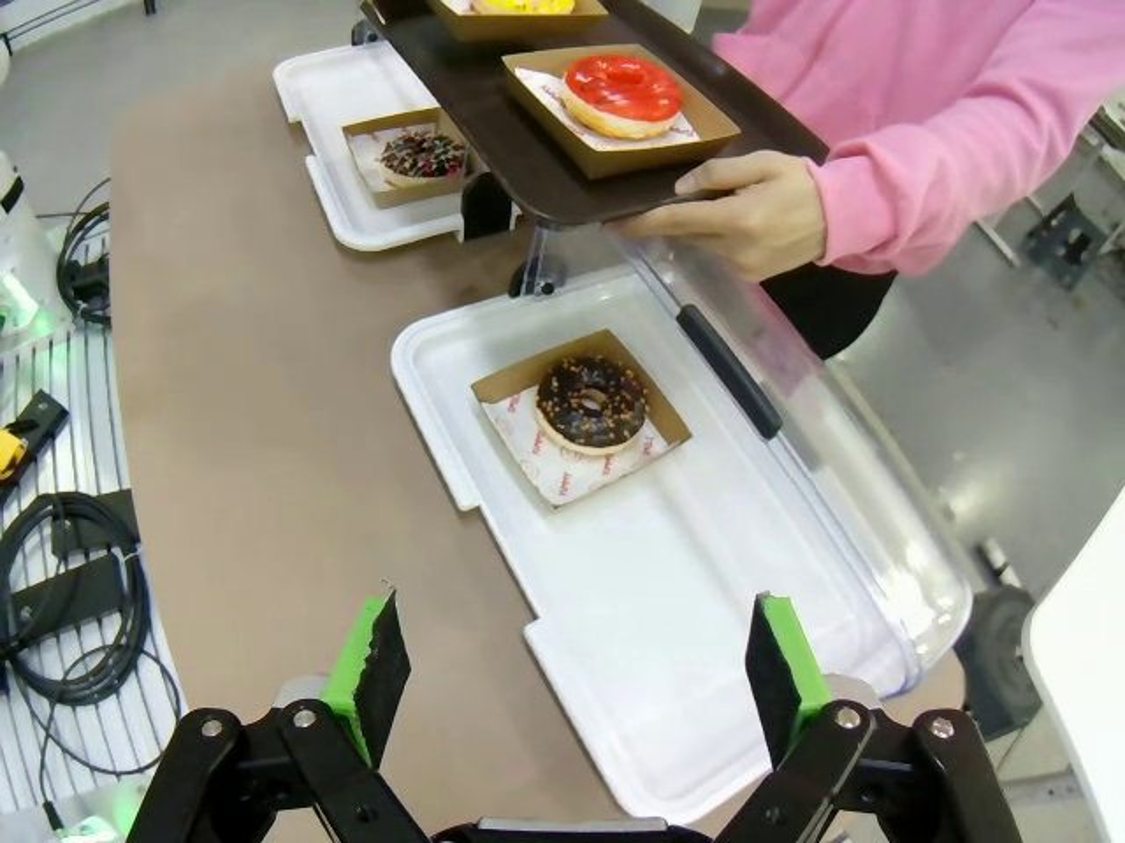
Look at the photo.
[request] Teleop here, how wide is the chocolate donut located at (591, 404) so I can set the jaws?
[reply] 9.1 centimetres.
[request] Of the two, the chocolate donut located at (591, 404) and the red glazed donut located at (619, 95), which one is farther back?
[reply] The chocolate donut.
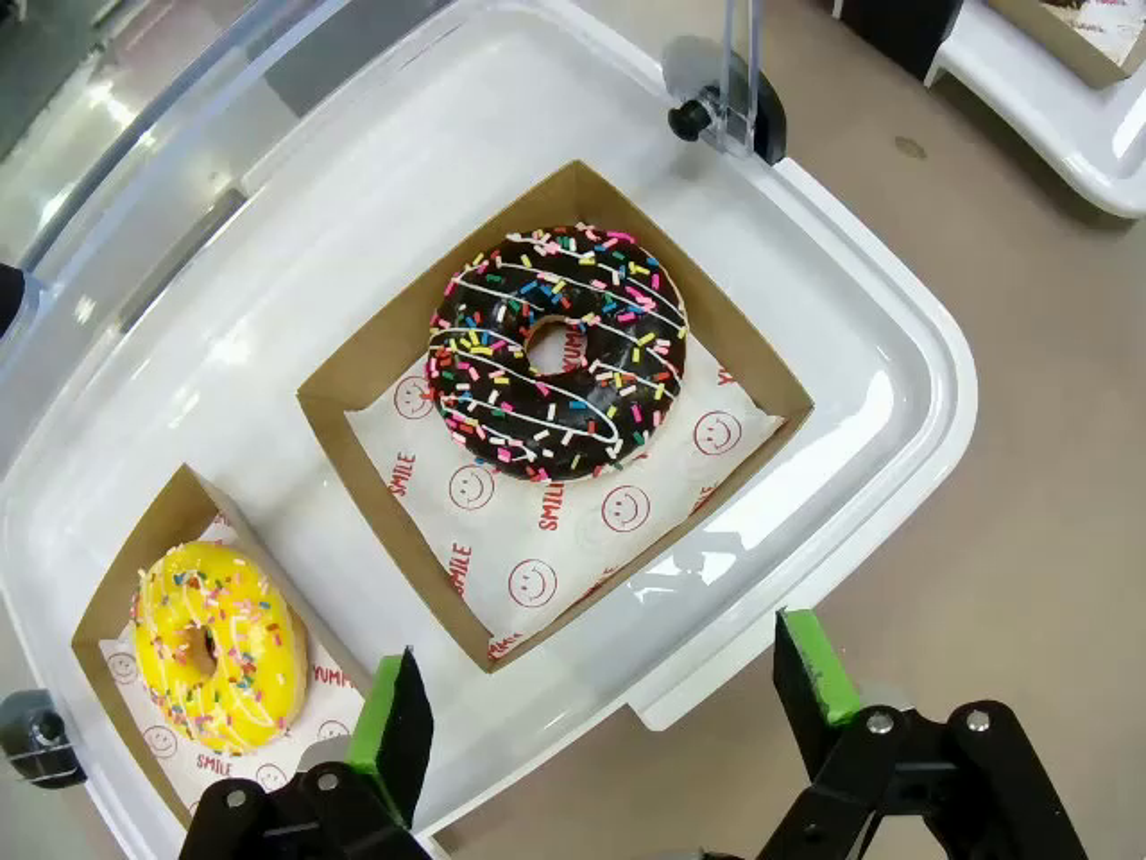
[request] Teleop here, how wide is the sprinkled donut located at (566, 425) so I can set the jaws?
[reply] 8.9 centimetres.
